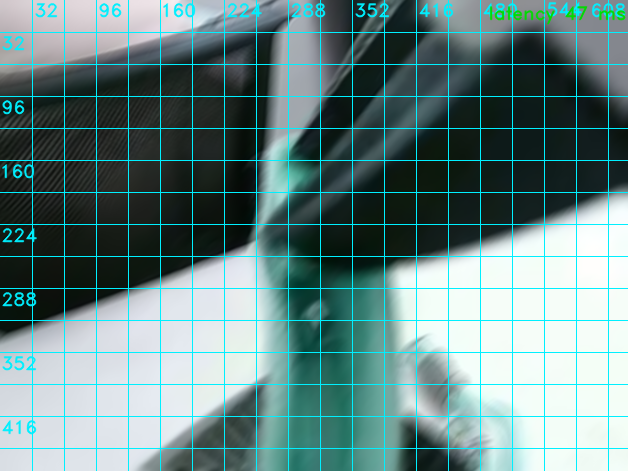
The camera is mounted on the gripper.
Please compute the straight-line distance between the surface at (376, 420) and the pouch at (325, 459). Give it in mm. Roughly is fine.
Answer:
10 mm
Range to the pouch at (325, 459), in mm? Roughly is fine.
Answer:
97 mm
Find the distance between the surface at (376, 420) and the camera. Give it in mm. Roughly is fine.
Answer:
94 mm
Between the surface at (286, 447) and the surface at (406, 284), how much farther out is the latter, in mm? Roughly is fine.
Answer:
302 mm
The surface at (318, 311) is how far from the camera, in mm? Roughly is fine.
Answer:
105 mm
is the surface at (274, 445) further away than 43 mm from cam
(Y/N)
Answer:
Y
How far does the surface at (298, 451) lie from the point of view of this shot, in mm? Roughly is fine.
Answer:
97 mm
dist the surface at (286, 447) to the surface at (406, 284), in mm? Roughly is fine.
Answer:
308 mm
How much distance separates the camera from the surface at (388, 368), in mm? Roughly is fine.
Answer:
97 mm
